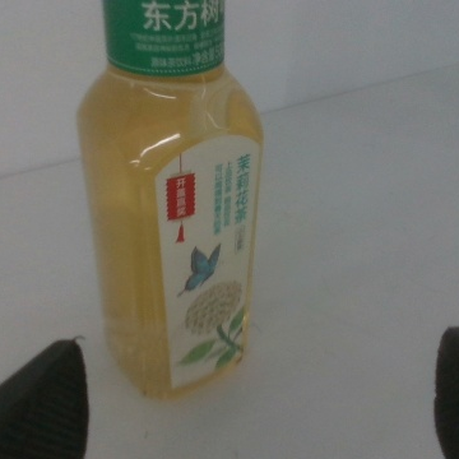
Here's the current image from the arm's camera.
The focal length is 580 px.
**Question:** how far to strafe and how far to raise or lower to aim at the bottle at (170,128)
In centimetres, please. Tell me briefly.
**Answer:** Roughly 2.7 cm to the left and 3.2 cm up.

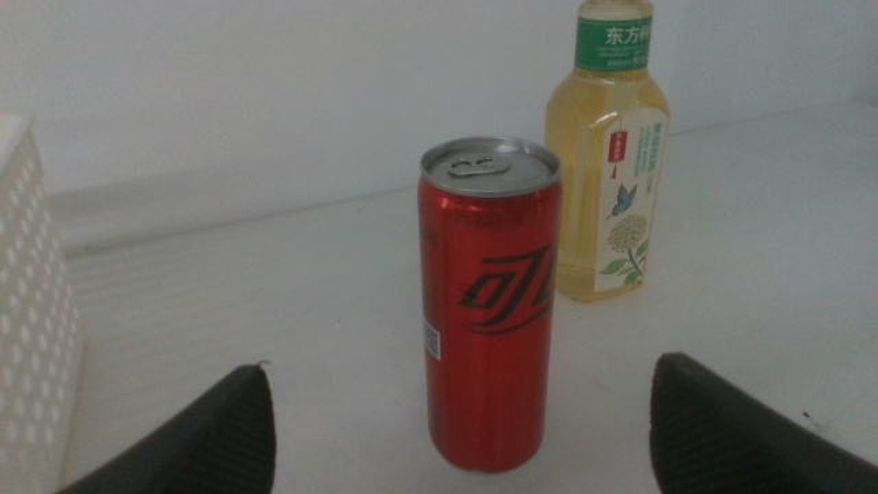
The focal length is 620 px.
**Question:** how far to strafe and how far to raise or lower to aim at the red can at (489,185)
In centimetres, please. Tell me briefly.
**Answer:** Roughly 1.4 cm to the right and 0.9 cm up.

